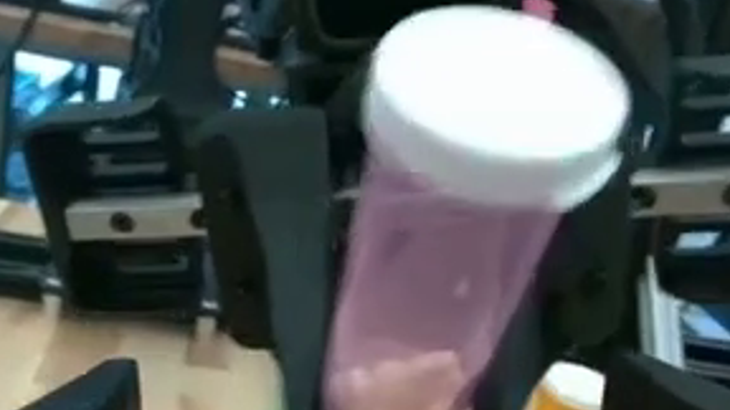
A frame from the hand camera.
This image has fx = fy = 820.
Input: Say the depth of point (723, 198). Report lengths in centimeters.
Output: 19.9 cm
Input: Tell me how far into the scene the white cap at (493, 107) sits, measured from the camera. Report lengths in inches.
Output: 3.6 in
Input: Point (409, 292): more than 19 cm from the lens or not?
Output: no
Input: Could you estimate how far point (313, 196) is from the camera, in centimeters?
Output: 16.9 cm
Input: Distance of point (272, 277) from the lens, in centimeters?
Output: 15.6 cm
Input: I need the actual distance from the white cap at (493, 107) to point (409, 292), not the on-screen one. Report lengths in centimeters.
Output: 2.7 cm
